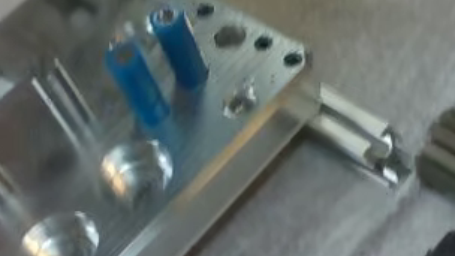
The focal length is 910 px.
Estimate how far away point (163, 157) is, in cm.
44.9
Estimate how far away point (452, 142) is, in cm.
45.1
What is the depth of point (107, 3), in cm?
51.6
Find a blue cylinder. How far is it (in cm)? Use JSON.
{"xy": [168, 21], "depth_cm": 44.9}
